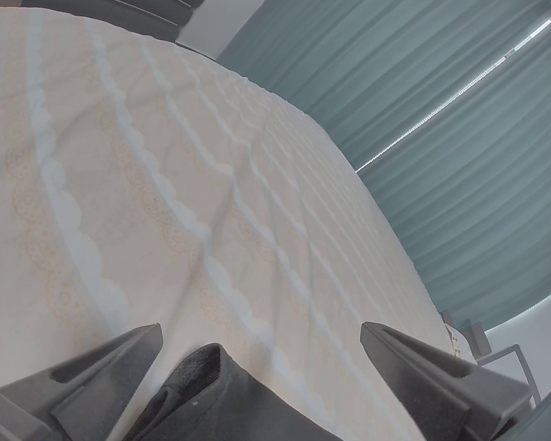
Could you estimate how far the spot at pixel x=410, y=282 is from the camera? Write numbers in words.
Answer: Seven hundred eighteen millimetres.
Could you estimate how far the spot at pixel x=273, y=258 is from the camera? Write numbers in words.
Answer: Two hundred nine millimetres.
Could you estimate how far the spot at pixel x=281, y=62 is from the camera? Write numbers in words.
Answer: One thousand five hundred forty-five millimetres.
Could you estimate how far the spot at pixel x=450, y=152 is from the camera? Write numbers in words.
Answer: One thousand one hundred ninety-three millimetres.
